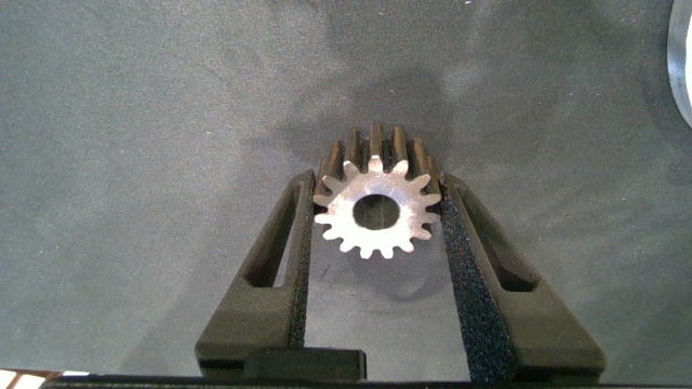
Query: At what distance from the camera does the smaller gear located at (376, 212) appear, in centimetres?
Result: About 12.2 cm from the camera.
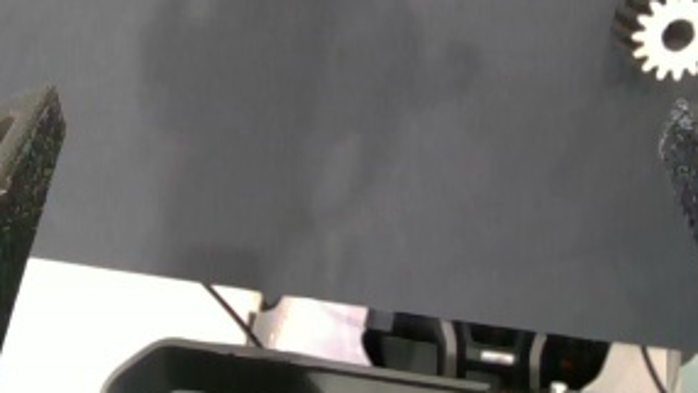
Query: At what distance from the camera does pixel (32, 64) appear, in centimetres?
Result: About 37.1 cm from the camera.
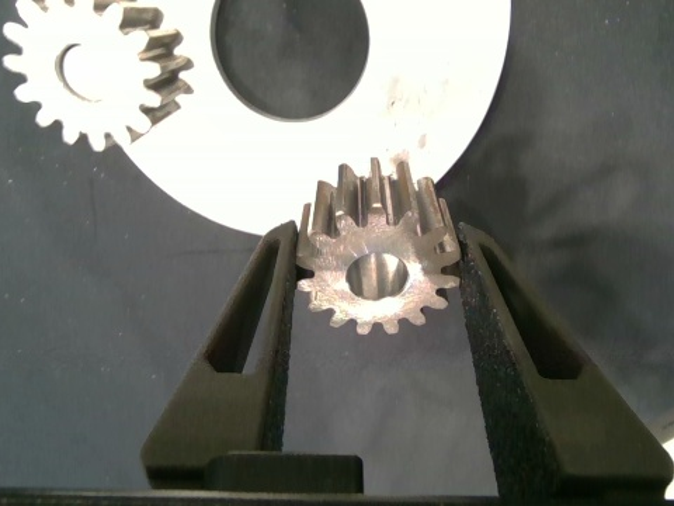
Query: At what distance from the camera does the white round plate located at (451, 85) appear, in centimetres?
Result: About 15.1 cm from the camera.
